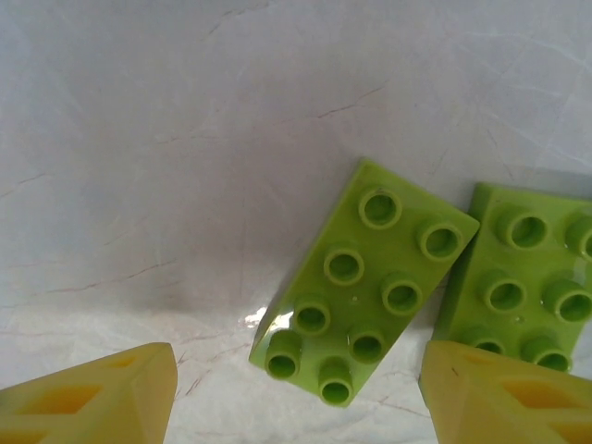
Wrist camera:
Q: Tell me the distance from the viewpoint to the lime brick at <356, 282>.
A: about 0.091 meters
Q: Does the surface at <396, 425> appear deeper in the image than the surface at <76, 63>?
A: yes
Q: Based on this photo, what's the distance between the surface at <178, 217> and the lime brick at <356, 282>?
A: about 0.051 meters
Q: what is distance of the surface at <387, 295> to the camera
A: about 0.088 meters
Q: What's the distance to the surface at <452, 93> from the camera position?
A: about 0.086 meters
